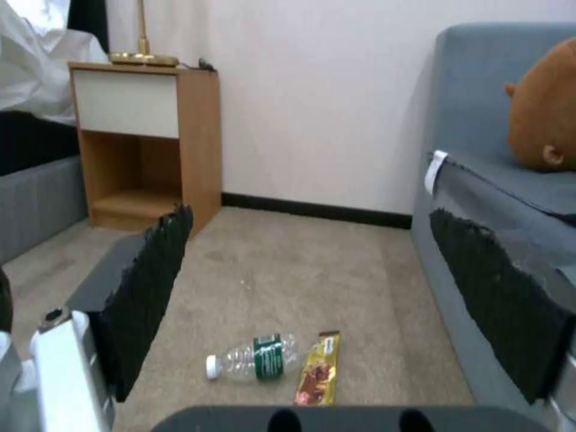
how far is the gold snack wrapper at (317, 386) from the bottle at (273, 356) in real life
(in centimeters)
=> approximately 9.7 cm
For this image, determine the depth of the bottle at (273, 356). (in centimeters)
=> approximately 56.7 cm
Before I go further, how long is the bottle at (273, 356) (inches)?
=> approximately 7.8 in
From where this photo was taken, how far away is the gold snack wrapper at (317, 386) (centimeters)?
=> approximately 57.2 cm
